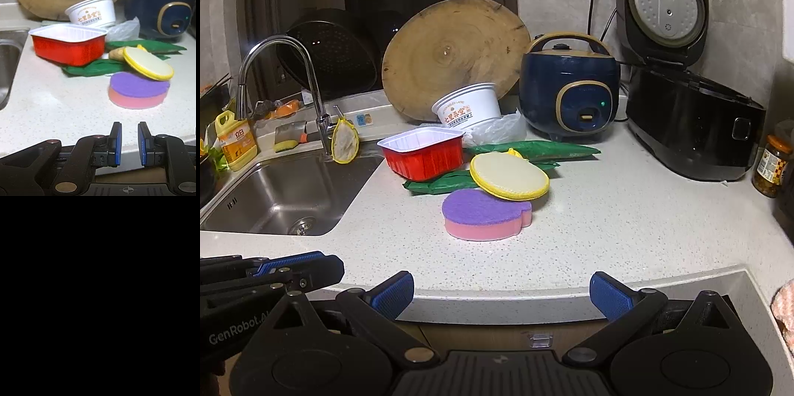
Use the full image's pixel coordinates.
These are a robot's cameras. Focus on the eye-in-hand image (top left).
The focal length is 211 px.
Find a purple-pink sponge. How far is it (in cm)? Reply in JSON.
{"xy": [138, 90], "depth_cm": 36.3}
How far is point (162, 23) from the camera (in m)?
0.569
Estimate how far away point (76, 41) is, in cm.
38.0
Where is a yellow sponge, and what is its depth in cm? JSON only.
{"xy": [148, 63], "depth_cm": 40.0}
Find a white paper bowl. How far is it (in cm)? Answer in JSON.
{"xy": [92, 14], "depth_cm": 51.1}
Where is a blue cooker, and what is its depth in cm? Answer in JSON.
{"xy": [162, 6], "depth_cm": 55.1}
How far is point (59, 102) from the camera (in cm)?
34.6
